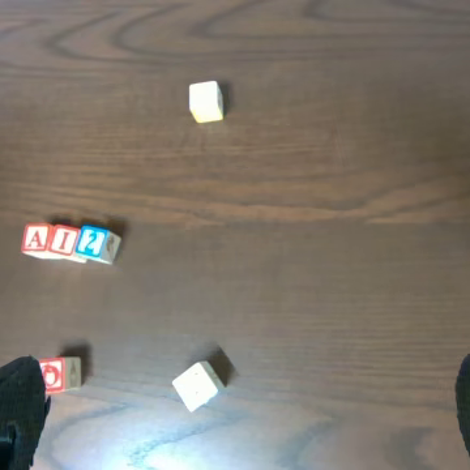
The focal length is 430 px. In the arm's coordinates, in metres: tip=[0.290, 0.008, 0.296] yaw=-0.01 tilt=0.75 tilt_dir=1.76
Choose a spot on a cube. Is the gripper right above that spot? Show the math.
Cube: pixel (205, 93)
Where the gripper would land: (305, 371)
Gap right in the image: about -0.093 m
Gap up in the image: about 0.279 m
Image right, in the arm's axes = (cos(yaw), sin(yaw)) = (cos(-0.01), sin(-0.01)) = (1.000, -0.010)
Image up, in the arm's axes = (-sin(yaw), cos(yaw)) = (0.010, 1.000)
Move = gap right * image right + gap up * image up = -0.093 * (1.000, -0.010) + 0.279 * (0.010, 1.000) = (-0.090, 0.280) m
Target = tip + move = (0.290, 0.008) + (-0.090, 0.280) = (0.200, 0.288) m
Distance to move = sqrt((-0.090)^2 + 0.280^2) = 0.294 m
Lined up (within 0.02 m)? 0.294 >= 0.02, so no
